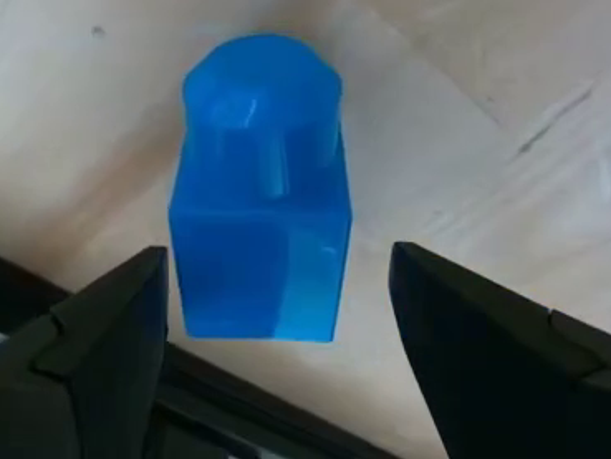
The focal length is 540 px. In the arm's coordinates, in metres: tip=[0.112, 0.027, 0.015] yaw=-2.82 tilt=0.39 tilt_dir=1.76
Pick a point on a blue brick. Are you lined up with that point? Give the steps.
Blue brick: pixel (260, 222)
Going straight down, the gripper lands at: (275, 261)
Gap right in the picture: about -0.004 m
Gap up in the picture: about 0.017 m
Picture right, in the arm's axes = (cos(yaw), sin(yaw)) = (cos(-2.82), sin(-2.82)) = (-0.949, -0.316)
Picture up, in the arm's axes = (-sin(yaw), cos(yaw)) = (0.316, -0.949)
Move = gap right * picture right + gap up * picture up = -0.004 * (-0.949, -0.316) + 0.017 * (0.316, -0.949) = (0.009, -0.015) m
Goal = tip + move = (0.112, 0.027) + (0.009, -0.015) = (0.121, 0.012) m
Length of the move = sqrt(0.009^2 + (-0.015)^2) = 0.017 m
Lined up (within 0.02 m)? 0.017 < 0.02, so yes
